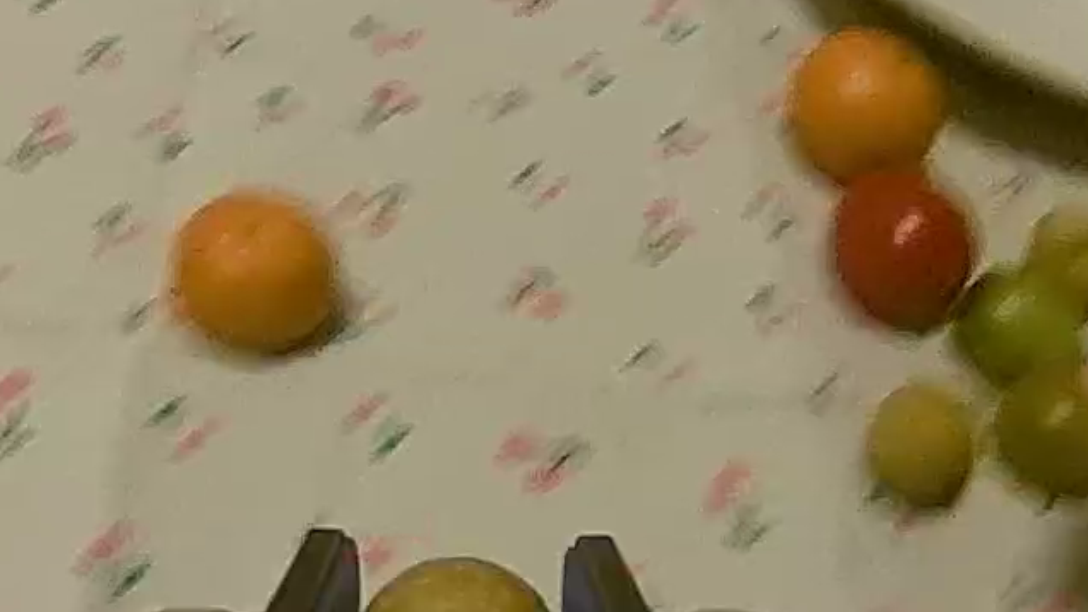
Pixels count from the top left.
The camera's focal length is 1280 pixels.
<question>Estimate the loose small orange fruit's real width, not how big it looks in the image. Use m. Round it. Tell me briefly.</question>
<answer>Around 0.04 m across.</answer>
<question>Compare the depth of the worktop and the loose small orange fruit. Which is farther? Answer in a sentence.</question>
<answer>The worktop is further away.</answer>
<question>Quick check: how far is the worktop at (2,74) from the loose small orange fruit at (254,270) in m? Round it. Tell me briefly.</question>
<answer>roughly 0.10 m</answer>
